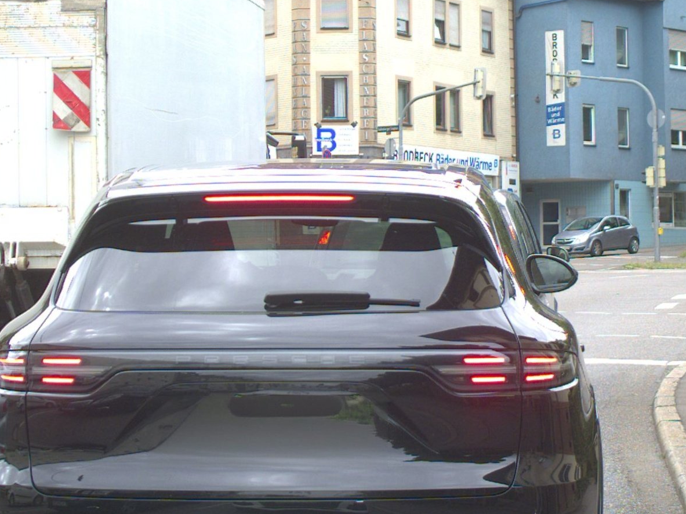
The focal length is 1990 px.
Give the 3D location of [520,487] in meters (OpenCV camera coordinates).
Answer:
(0.51, 0.65, 5.68)

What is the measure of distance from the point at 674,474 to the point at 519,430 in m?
5.41

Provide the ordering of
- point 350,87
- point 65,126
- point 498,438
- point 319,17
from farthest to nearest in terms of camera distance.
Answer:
point 350,87 → point 319,17 → point 65,126 → point 498,438

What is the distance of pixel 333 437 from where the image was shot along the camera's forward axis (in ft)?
18.2

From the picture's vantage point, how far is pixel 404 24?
2761 inches

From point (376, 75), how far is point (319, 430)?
6389 cm

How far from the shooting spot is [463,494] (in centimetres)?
565

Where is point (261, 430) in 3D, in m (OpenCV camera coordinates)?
(-0.23, 0.48, 5.51)

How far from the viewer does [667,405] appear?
1417cm

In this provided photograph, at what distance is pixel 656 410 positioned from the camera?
46.5ft

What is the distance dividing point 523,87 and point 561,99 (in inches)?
62.9

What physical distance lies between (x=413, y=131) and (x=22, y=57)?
189ft

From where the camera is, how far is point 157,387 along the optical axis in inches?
217

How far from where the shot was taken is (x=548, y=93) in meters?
78.5

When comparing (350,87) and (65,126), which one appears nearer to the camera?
(65,126)

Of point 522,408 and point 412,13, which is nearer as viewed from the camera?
point 522,408

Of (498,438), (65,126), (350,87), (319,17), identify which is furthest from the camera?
(350,87)

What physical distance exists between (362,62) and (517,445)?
209 feet

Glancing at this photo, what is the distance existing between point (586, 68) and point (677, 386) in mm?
62683

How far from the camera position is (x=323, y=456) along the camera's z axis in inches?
220

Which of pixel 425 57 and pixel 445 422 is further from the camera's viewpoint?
pixel 425 57

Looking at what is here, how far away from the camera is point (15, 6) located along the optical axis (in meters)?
13.2

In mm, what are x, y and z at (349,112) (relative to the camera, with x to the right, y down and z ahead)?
(264, -5364, 74238)
